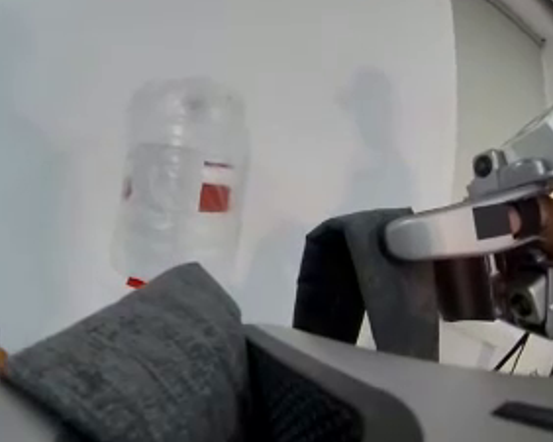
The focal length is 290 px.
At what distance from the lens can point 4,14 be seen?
494 millimetres

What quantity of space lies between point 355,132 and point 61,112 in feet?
3.032

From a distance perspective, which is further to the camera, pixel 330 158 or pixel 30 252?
pixel 330 158

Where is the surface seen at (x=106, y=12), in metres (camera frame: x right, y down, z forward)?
(-0.463, -0.594, 0.622)

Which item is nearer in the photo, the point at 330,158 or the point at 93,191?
the point at 93,191

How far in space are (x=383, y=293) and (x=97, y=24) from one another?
3.031 feet

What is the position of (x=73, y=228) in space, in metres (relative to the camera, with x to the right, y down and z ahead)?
(-0.548, 0.034, 0.687)

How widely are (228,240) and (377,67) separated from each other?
33.28 inches

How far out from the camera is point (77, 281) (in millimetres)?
712

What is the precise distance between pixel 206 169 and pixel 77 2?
67.5 cm

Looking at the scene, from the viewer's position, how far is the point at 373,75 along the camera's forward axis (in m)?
0.993

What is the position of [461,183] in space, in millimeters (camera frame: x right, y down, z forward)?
(927, -163, 1404)

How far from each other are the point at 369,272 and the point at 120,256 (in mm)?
535

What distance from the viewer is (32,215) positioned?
24.98 inches

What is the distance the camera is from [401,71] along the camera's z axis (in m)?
1.045

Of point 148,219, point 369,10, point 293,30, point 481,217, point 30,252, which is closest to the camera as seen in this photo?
point 481,217

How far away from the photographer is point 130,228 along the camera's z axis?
0.529 meters

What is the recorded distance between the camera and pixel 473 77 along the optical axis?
1390 millimetres

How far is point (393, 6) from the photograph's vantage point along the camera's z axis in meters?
1.003

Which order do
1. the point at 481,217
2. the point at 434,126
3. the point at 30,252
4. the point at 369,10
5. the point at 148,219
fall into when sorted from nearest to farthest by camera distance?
the point at 481,217 → the point at 148,219 → the point at 30,252 → the point at 369,10 → the point at 434,126

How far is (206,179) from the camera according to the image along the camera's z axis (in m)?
0.539

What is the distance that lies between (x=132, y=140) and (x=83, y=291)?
1.642 ft
